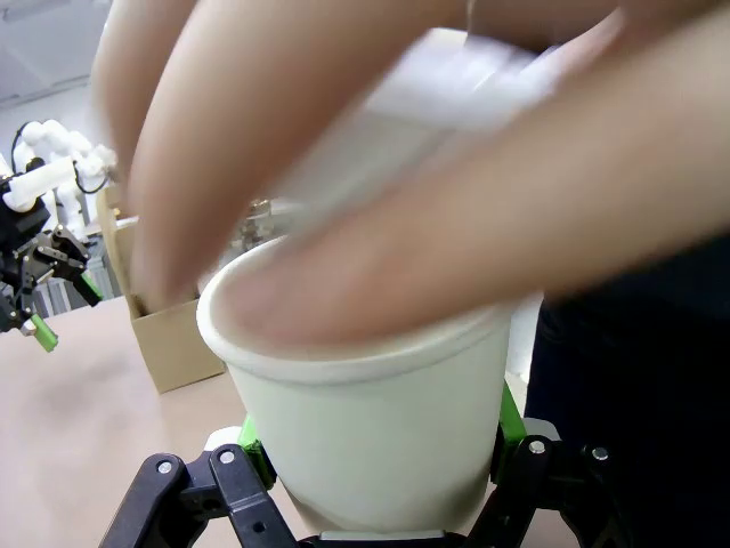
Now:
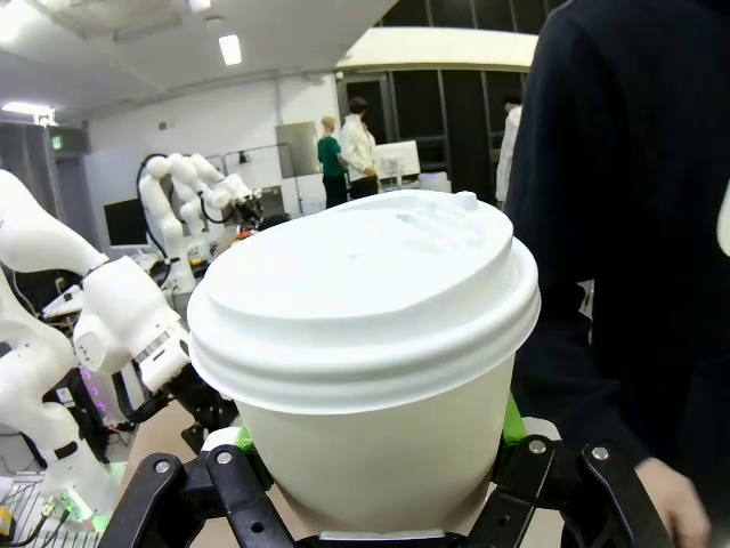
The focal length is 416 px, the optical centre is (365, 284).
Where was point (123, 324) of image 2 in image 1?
out of view
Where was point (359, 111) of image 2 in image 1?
hidden
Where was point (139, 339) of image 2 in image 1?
out of view
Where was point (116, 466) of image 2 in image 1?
out of view
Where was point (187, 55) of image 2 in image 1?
[72, 41]
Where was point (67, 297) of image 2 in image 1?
out of view
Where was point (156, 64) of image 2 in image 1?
[42, 52]
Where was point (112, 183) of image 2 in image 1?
out of view
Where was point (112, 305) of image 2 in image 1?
out of view
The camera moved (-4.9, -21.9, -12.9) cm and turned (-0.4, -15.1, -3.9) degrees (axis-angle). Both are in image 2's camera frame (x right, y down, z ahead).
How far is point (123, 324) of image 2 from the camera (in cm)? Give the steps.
Same point in image 1: out of view, so can't triangulate
Estimated depth ≈ 46.9 cm
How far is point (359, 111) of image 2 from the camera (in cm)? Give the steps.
Same point in image 1: hidden, so can't triangulate
Estimated depth ≈ 407.5 cm
